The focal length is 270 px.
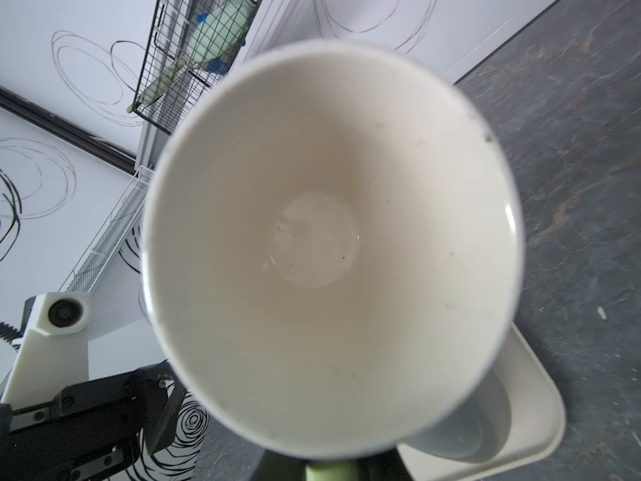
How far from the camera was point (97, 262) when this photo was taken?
0.680 metres

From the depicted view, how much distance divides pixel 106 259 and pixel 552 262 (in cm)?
87.3

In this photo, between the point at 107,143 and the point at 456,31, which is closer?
the point at 456,31

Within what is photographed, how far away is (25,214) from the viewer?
0.650 m

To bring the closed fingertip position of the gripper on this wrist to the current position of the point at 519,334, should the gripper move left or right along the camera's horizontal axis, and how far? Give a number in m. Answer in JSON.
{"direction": "right", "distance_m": 0.161}

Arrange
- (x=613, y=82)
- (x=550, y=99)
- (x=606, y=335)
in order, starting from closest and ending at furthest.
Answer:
(x=606, y=335) < (x=613, y=82) < (x=550, y=99)

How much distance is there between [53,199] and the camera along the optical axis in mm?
689

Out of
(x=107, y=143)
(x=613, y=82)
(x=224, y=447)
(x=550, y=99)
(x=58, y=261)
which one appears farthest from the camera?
(x=107, y=143)

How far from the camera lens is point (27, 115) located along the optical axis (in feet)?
2.298

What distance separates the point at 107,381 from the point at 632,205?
0.444 metres

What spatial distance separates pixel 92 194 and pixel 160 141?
22.5cm

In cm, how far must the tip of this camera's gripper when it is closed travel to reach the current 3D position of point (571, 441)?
20.4

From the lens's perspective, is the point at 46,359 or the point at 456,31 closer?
the point at 46,359

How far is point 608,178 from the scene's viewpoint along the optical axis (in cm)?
22.0

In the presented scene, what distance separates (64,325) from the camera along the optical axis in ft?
0.746

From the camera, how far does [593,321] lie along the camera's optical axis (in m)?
0.192

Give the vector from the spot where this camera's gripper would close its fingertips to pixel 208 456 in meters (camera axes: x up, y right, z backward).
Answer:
(-0.394, -0.248, -0.504)

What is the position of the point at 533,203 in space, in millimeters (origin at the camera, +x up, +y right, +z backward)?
(34, 213, -261)

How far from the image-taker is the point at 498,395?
208mm

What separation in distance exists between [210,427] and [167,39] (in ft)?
2.570

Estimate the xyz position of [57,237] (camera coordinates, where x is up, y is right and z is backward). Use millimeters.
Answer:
(6, -636, -669)

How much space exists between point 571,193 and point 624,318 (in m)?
0.108

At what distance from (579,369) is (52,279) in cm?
92.3

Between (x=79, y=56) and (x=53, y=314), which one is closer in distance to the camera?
(x=53, y=314)

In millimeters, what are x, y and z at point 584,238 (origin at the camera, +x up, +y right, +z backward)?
(2, 220, -216)

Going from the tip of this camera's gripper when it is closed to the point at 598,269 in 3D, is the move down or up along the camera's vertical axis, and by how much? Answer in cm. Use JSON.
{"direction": "up", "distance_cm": 2.9}

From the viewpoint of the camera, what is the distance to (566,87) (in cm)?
28.4
